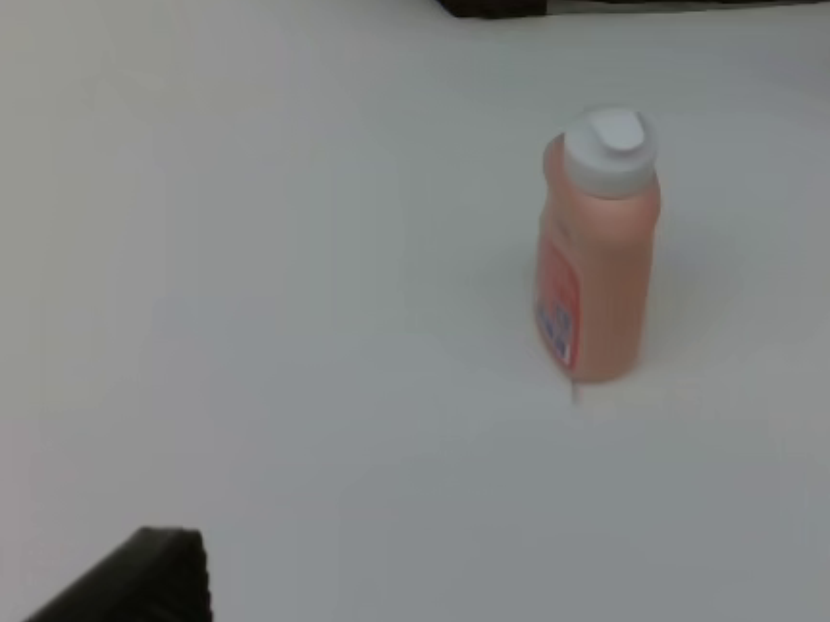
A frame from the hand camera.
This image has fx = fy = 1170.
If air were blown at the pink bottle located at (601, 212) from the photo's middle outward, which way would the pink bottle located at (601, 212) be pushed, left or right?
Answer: right
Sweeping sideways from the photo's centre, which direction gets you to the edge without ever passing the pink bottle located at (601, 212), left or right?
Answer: left
